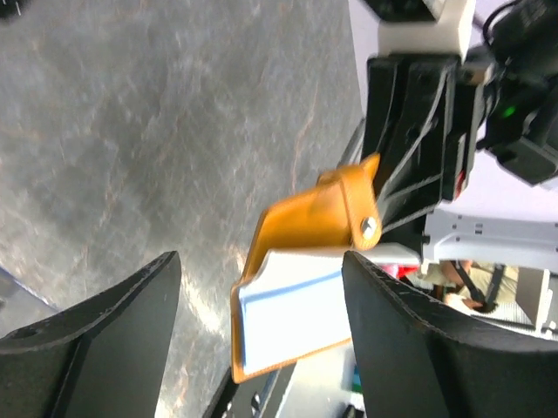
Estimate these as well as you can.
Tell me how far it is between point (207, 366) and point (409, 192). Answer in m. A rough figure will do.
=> Roughly 0.24 metres in a straight line.
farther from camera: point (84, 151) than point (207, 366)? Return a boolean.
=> False
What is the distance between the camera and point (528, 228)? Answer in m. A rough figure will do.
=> Maybe 0.49 metres.
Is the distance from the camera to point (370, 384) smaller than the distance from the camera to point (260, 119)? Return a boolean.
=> True
